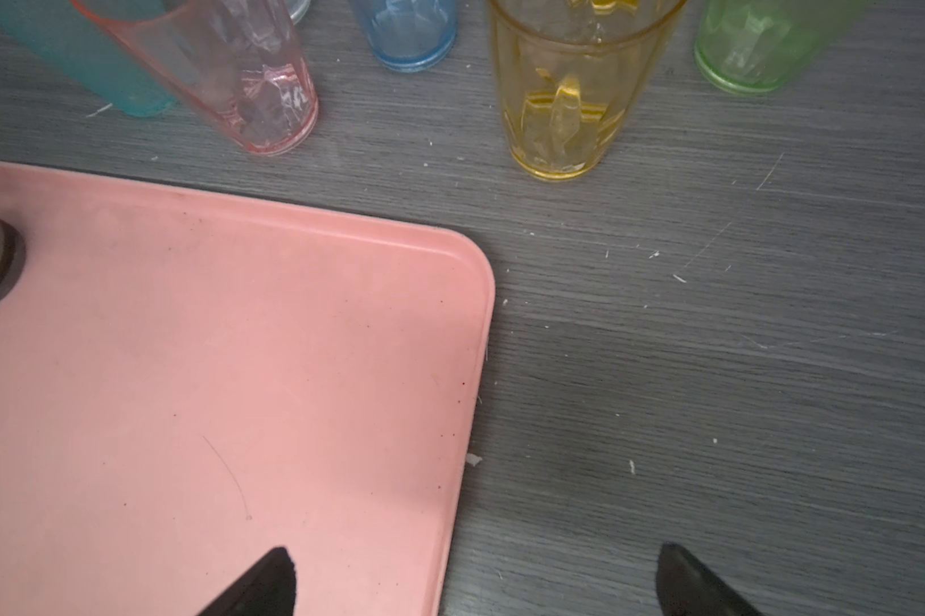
**If the gripper closed right now aiming at the short pink faceted tumbler at x=221, y=50, on which side of the gripper, from the camera's view, would the short pink faceted tumbler at x=221, y=50 be left behind, left or right?**
left

**Relative to the short pink faceted tumbler at x=221, y=50, is steering to the right a move away from or toward it?**
away from

